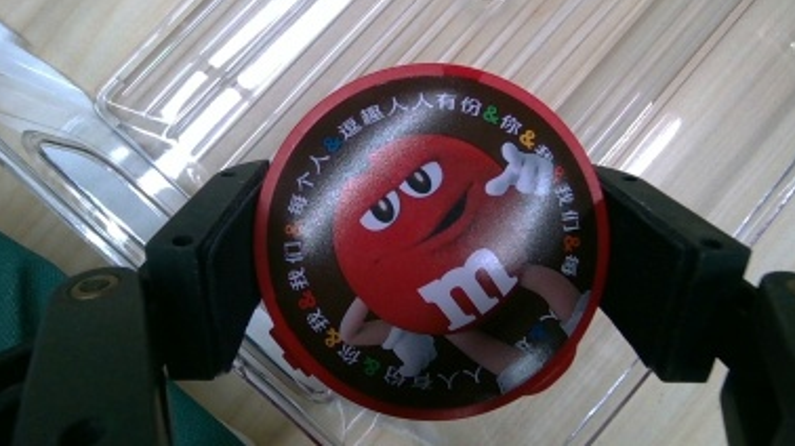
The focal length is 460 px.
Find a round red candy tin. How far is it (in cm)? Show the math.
Location: (432, 219)
Edges: (255, 241), (606, 241)
Size in pixels = 606 − 255 = 351 px
Real size ≈ 5.6 cm
Distance from the camera = focal length × real size / size in pixels = 460 × 5.6 / 351 = 7.3 cm
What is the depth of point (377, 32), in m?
0.166
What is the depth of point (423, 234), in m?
0.069
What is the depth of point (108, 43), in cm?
16.1
